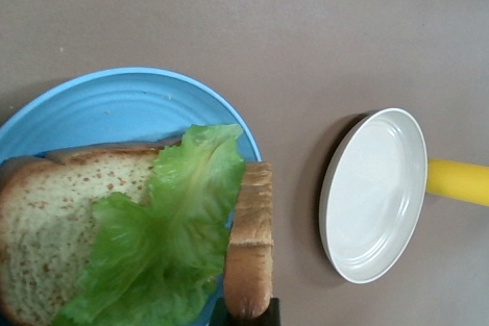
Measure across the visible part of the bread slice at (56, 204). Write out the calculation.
Physical span ≈ 5.9 cm
Edge pixels: (3, 164), (95, 233)
Span in pixels = √((95 - 3)² + (233 - 164)²) = 115 px
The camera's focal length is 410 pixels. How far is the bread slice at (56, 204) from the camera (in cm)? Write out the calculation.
Distance from the camera = focal length · physical span / span in pixels = 410 · 5.9 / 115 = 21.0 cm
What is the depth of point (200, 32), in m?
0.286
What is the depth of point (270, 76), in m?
0.339
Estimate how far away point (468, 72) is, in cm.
61.3
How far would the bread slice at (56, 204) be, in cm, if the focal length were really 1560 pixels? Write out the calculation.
Distance from the camera = focal length · physical span / span in pixels = 1560 · 5.9 / 115 = 80.0 cm
